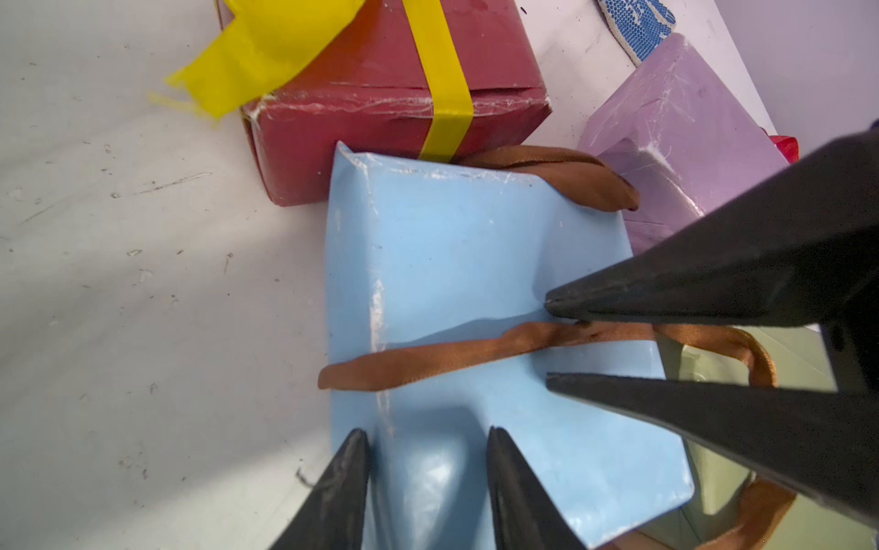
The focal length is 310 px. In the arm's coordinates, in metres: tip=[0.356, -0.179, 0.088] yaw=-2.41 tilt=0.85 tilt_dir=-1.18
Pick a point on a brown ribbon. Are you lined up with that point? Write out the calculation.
Brown ribbon: at (427, 362)
Spot straight below the gripper: (432, 446)
Offset right in the image: about -0.005 m
Offset up in the image: about 0.022 m
Image right, in the arm's axes = (cos(yaw), sin(yaw)) = (cos(-2.41), sin(-2.41)) = (-0.744, -0.668)
Image up, in the arm's axes = (-sin(yaw), cos(yaw)) = (0.668, -0.744)
Move = offset right * image right + offset up * image up = -0.005 * (-0.744, -0.668) + 0.022 * (0.668, -0.744) = (0.018, -0.013) m
New position = tip + move = (0.356, -0.179) + (0.018, -0.013) = (0.374, -0.192) m
Length of the move = sqrt(0.018^2 + (-0.013)^2) = 0.022 m
Lined up (within 0.02 m)? 0.022 >= 0.02, so no
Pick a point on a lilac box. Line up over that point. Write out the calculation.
Lilac box: at (675, 124)
Spot straight below the gripper: (432, 446)
Offset right in the image: about 0.152 m
Offset up in the image: about 0.154 m
Image right, in the arm's axes = (cos(yaw), sin(yaw)) = (cos(-2.41), sin(-2.41)) = (-0.744, -0.668)
Image up, in the arm's axes = (-sin(yaw), cos(yaw)) = (0.668, -0.744)
Move = offset right * image right + offset up * image up = 0.152 * (-0.744, -0.668) + 0.154 * (0.668, -0.744) = (-0.010, -0.216) m
New position = tip + move = (0.356, -0.179) + (-0.010, -0.216) = (0.346, -0.395) m
Length of the move = sqrt((-0.010)^2 + (-0.216)^2) = 0.216 m
Lined up to begin with (within 0.02 m)? 0.216 >= 0.02, so no
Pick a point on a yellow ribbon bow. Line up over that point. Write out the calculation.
Yellow ribbon bow: at (266, 52)
Spot straight below the gripper: (432, 446)
Offset right in the image: about -0.059 m
Offset up in the image: about 0.103 m
Image right, in the arm's axes = (cos(yaw), sin(yaw)) = (cos(-2.41), sin(-2.41)) = (-0.744, -0.668)
Image up, in the arm's axes = (-sin(yaw), cos(yaw)) = (0.668, -0.744)
Move = offset right * image right + offset up * image up = -0.059 * (-0.744, -0.668) + 0.103 * (0.668, -0.744) = (0.113, -0.037) m
New position = tip + move = (0.356, -0.179) + (0.113, -0.037) = (0.469, -0.216) m
Length of the move = sqrt(0.113^2 + (-0.037)^2) = 0.119 m
Lined up to begin with (within 0.02 m)? 0.119 >= 0.02, so no
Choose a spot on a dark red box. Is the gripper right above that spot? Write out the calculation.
Dark red box: at (380, 95)
Spot straight below the gripper: (432, 446)
Offset right in the image: about -0.024 m
Offset up in the image: about 0.111 m
Image right, in the arm's axes = (cos(yaw), sin(yaw)) = (cos(-2.41), sin(-2.41)) = (-0.744, -0.668)
Image up, in the arm's axes = (-sin(yaw), cos(yaw)) = (0.668, -0.744)
Move = offset right * image right + offset up * image up = -0.024 * (-0.744, -0.668) + 0.111 * (0.668, -0.744) = (0.092, -0.067) m
New position = tip + move = (0.356, -0.179) + (0.092, -0.067) = (0.448, -0.246) m
Length of the move = sqrt(0.092^2 + (-0.067)^2) = 0.114 m
Lined up (within 0.02 m)? 0.114 >= 0.02, so no
